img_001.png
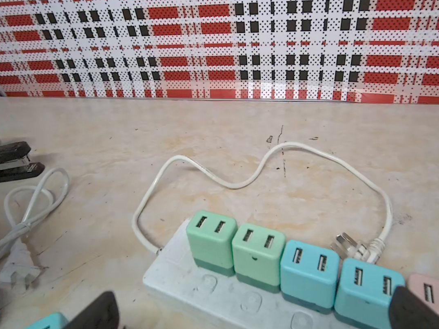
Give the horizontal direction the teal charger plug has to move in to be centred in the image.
Left
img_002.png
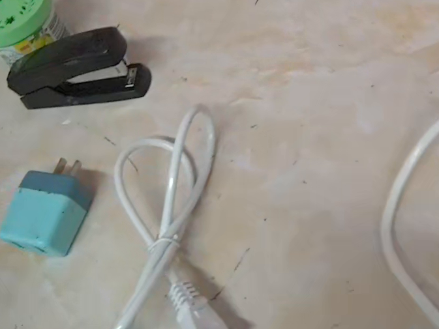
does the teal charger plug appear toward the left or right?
Left
